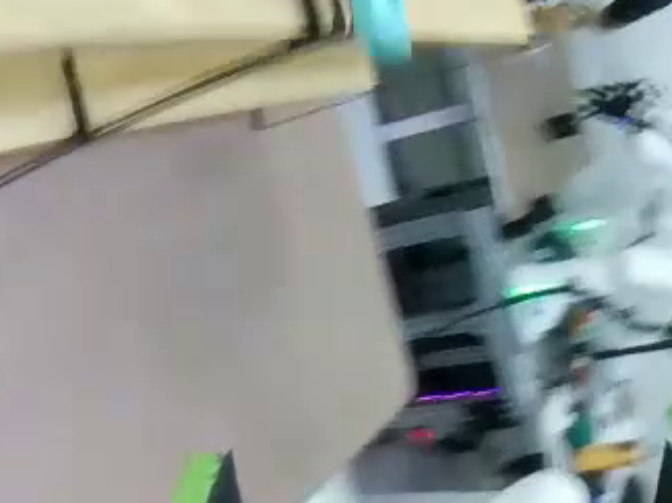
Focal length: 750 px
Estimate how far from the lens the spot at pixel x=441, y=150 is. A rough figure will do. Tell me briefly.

The camera sees the spot at pixel x=441, y=150 at a depth of 336 cm.

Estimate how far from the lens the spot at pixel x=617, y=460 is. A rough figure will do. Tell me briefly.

The camera sees the spot at pixel x=617, y=460 at a depth of 202 cm.

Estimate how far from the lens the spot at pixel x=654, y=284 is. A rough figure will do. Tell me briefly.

The camera sees the spot at pixel x=654, y=284 at a depth of 179 cm.

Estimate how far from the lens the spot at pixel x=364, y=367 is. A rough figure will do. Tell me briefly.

The camera sees the spot at pixel x=364, y=367 at a depth of 99 cm.

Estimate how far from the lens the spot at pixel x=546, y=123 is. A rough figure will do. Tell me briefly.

The camera sees the spot at pixel x=546, y=123 at a depth of 221 cm.

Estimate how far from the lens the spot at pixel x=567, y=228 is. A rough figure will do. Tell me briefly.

The camera sees the spot at pixel x=567, y=228 at a depth of 222 cm.

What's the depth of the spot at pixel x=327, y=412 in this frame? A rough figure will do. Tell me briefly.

The camera is separated from the spot at pixel x=327, y=412 by 91 cm.

